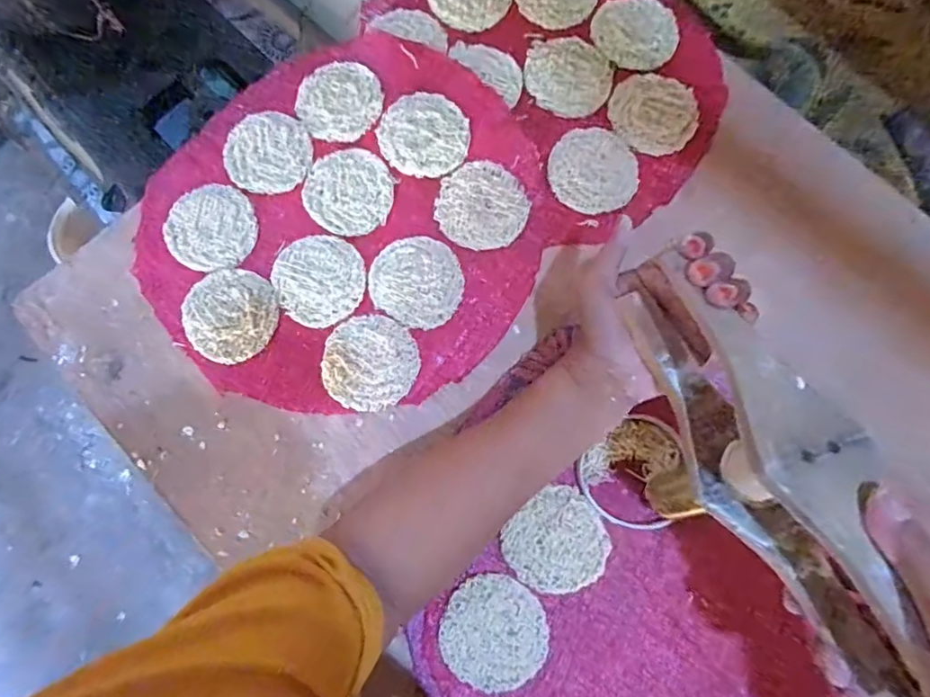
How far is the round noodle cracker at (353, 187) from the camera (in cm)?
48.8
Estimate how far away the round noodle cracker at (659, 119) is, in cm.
50.2
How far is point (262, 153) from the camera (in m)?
0.492
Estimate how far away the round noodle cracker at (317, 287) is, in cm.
46.8
